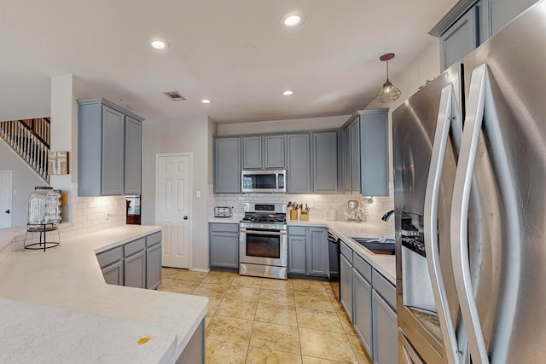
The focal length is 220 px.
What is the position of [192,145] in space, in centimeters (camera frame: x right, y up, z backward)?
(-145, 66, -395)

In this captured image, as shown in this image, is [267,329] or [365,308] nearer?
[365,308]

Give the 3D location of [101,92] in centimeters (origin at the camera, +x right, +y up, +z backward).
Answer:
(-222, 116, -287)

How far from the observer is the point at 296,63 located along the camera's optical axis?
90.7 inches

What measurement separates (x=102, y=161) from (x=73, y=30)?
51.4 inches

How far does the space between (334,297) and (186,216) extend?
274cm

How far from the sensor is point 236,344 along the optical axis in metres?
2.05

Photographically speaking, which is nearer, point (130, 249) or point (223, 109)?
point (130, 249)

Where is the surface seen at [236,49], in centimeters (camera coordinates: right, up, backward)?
(-34, 124, -206)

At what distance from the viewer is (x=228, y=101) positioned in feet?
10.7

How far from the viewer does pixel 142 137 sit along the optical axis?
4.12 metres

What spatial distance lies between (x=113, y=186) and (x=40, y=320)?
249cm

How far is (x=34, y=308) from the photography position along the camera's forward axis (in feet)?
2.26

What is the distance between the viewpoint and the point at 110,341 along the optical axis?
548 millimetres

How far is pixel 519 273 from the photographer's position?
45cm

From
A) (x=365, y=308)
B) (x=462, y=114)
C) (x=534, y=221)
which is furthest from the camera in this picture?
(x=365, y=308)

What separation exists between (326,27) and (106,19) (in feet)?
5.54

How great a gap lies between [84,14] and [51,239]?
6.82 ft

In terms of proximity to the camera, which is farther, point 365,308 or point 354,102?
point 354,102

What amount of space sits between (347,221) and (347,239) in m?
1.36

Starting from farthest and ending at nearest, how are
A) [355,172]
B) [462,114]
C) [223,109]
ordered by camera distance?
[223,109] → [355,172] → [462,114]

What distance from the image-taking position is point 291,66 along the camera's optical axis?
2369mm

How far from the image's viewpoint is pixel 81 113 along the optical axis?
2561 millimetres
